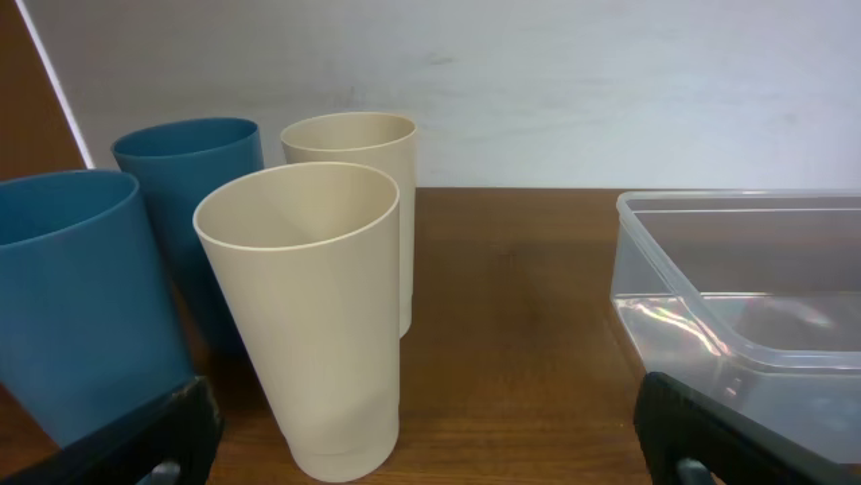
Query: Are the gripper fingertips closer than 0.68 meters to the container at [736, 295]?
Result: yes
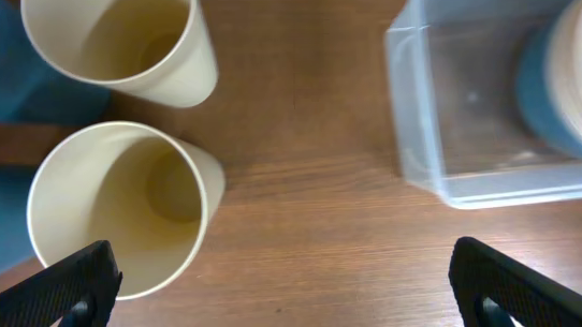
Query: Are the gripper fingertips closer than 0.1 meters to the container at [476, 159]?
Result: no
